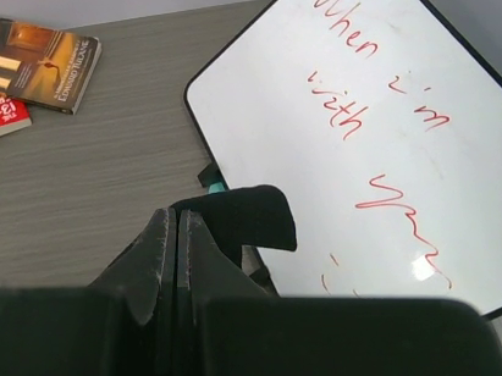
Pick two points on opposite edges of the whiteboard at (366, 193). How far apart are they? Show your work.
Physical size ~ 29.3 cm
Edge pixels: (274, 282), (494, 72)
Size in pixels = sqrt((494 - 274)**2 + (282 - 72)**2) = 304 px
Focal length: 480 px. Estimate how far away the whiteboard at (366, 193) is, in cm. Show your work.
Depth = focal length * physical size / size in pixels = 480 * 29.3 / 304 = 46.3 cm
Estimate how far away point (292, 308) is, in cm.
3.4
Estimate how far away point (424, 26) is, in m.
0.464
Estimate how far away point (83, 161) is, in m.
0.656
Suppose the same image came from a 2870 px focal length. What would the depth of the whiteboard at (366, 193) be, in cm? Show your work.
Depth = focal length * physical size / size in pixels = 2870 * 29.3 / 304 = 276.6 cm
